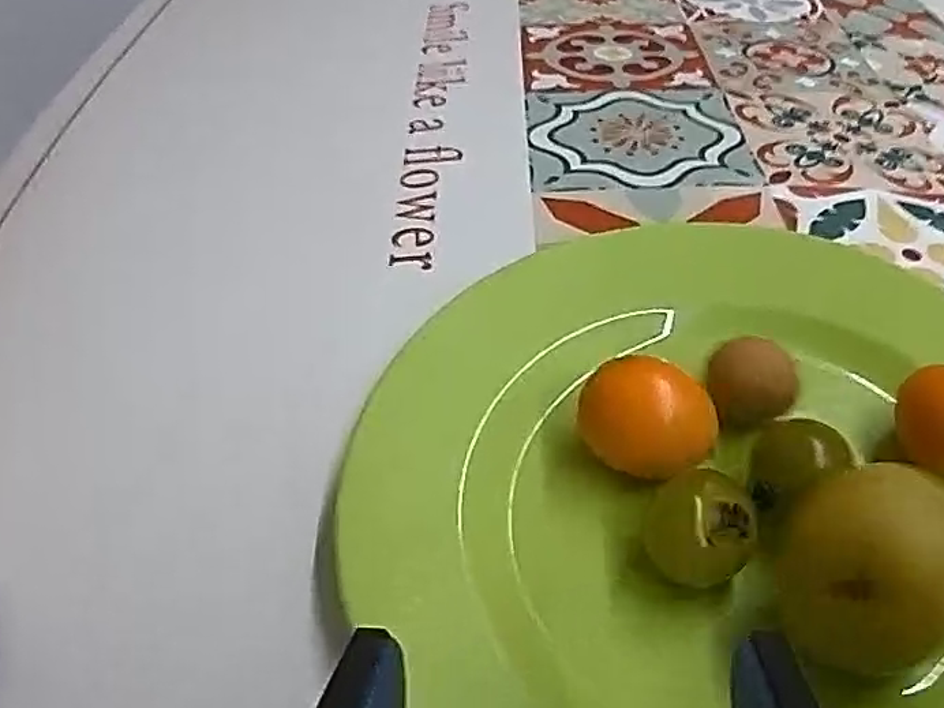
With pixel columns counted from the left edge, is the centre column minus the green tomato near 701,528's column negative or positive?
negative
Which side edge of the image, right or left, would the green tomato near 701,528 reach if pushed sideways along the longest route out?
left
